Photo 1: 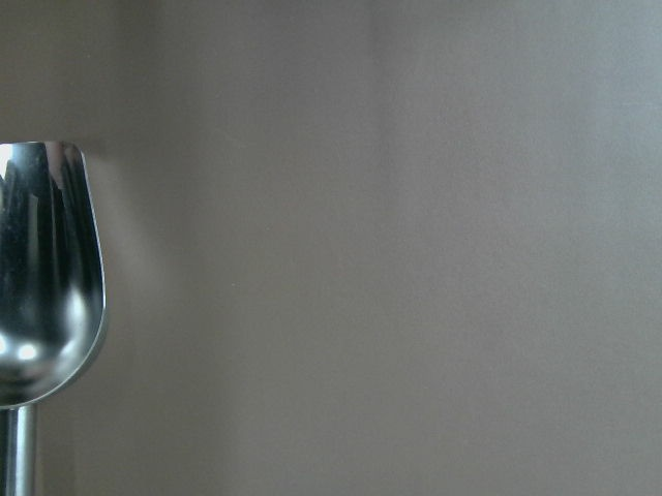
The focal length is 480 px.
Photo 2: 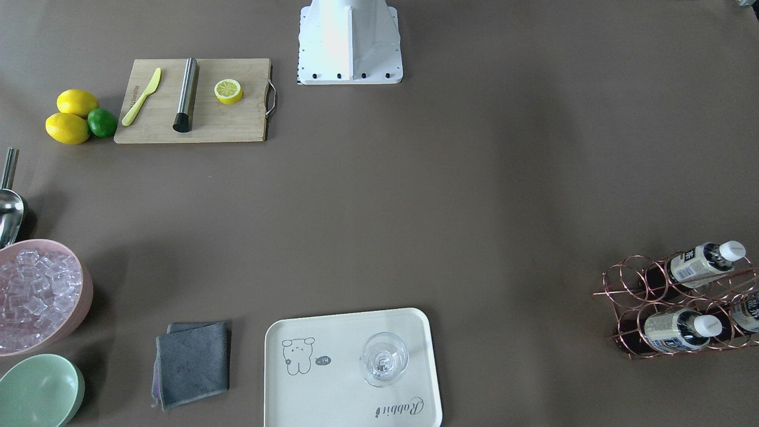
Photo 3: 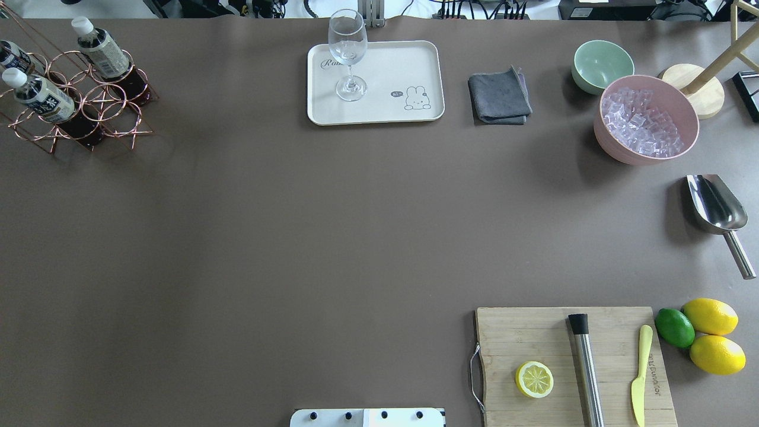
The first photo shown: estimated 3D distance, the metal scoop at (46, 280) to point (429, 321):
22.1cm.
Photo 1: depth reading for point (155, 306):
28.6cm.
